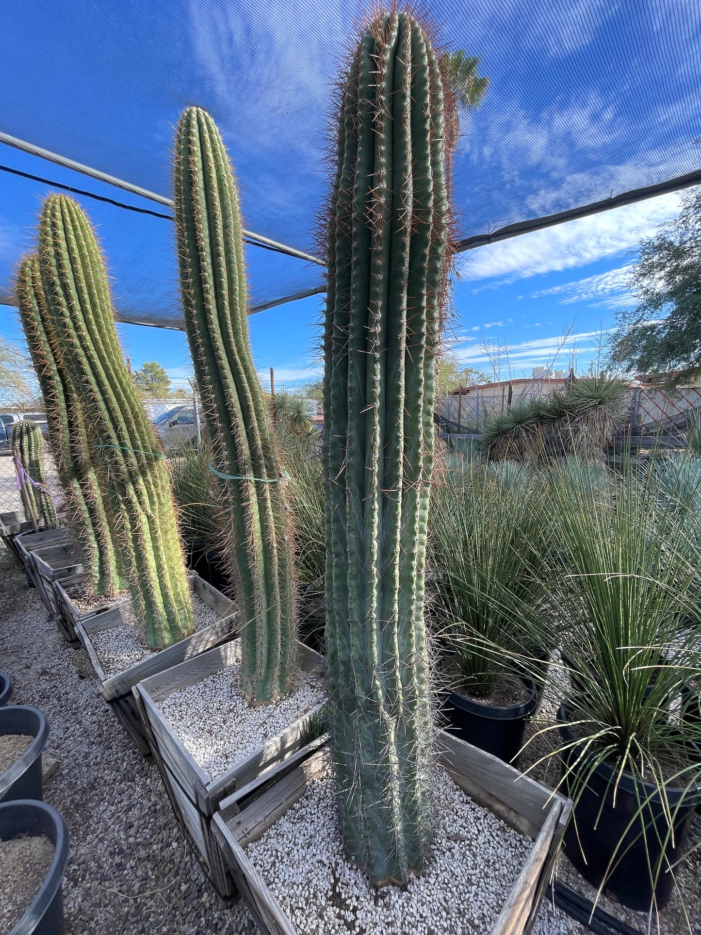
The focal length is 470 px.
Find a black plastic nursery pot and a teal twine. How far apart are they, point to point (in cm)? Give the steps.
Black plastic nursery pot: at (490, 723), depth ≈ 163.2 cm
Teal twine: at (249, 477), depth ≈ 167.0 cm
Offset across the image ≈ 120.1 cm
Depth offset = 167.0 - 163.2 = 3.8 cm
Distance = √(offset across the image² + depth offset²) = √(120.1² + 3.8²) = 120.2 cm
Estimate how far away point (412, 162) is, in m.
1.025
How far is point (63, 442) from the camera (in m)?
2.425
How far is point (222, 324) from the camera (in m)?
1.629
